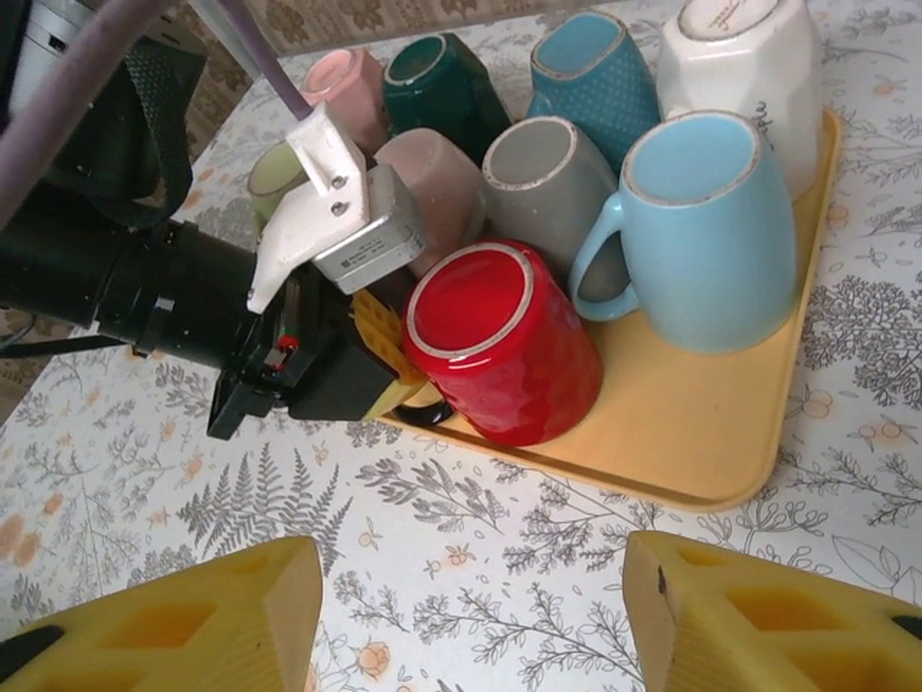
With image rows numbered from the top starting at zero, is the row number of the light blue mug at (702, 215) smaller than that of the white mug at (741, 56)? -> no
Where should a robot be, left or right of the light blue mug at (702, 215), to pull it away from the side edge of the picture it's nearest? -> left
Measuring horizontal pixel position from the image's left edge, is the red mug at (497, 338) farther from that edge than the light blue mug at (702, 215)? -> no
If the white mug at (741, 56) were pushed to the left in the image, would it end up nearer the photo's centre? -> yes
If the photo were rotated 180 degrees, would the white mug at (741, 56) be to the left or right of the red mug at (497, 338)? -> left
